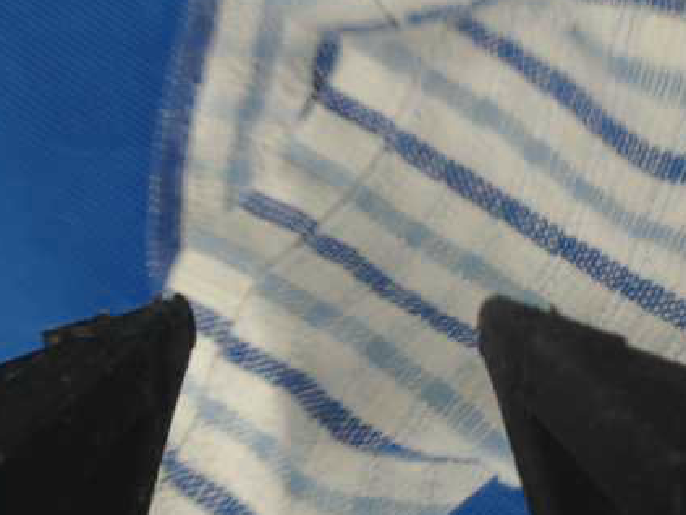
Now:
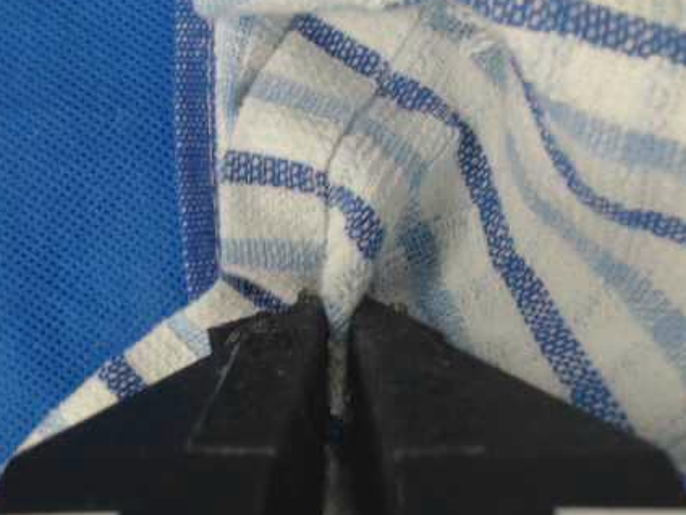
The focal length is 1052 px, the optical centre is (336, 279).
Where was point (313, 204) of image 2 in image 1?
[364, 221]
